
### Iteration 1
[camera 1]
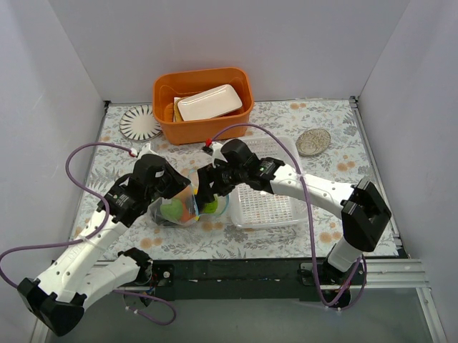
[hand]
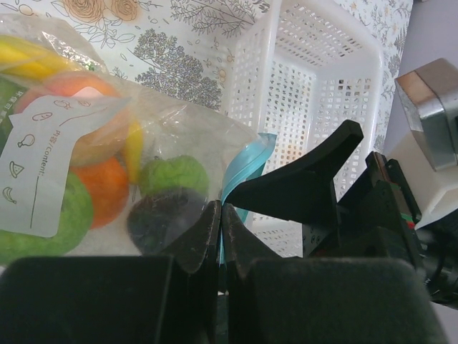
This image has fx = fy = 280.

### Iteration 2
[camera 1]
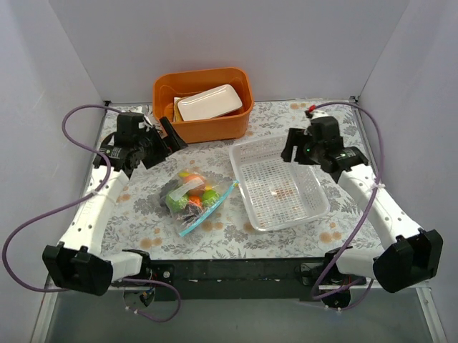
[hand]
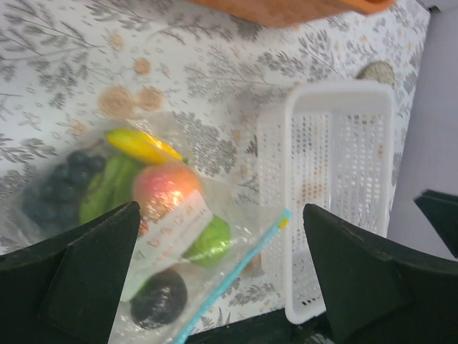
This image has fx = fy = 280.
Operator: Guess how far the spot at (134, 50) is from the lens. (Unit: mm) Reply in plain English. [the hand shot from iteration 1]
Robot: Looking through the camera, the spot at (134, 50) is about 306 mm away.
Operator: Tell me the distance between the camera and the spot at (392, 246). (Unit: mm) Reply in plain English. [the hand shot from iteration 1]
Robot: Seen from the camera, the spot at (392, 246) lies at a depth of 121 mm.
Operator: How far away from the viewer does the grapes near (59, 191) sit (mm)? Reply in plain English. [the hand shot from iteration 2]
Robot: From the lens, the grapes near (59, 191) are about 262 mm away.
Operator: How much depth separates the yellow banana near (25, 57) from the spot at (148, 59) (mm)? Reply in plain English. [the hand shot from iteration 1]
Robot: How much farther the spot at (148, 59) is than the yellow banana near (25, 57) from the camera: 92 mm.
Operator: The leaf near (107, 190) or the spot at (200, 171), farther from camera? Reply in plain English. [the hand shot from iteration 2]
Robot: In terms of distance to the camera, between the leaf near (107, 190) and the spot at (200, 171) the larger belongs to the spot at (200, 171).
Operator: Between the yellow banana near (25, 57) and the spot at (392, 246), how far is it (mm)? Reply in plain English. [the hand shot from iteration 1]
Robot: Taking depth into account, the spot at (392, 246) and the yellow banana near (25, 57) are 286 mm apart.
